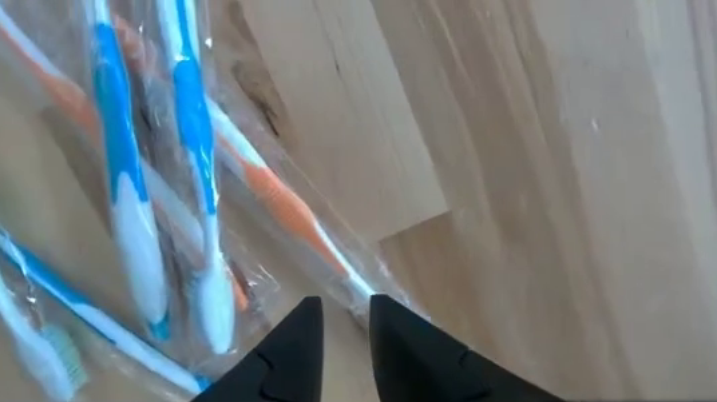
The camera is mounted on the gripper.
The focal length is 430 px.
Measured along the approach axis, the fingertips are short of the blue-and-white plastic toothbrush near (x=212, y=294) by 5 cm.
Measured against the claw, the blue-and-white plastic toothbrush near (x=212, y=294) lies left.
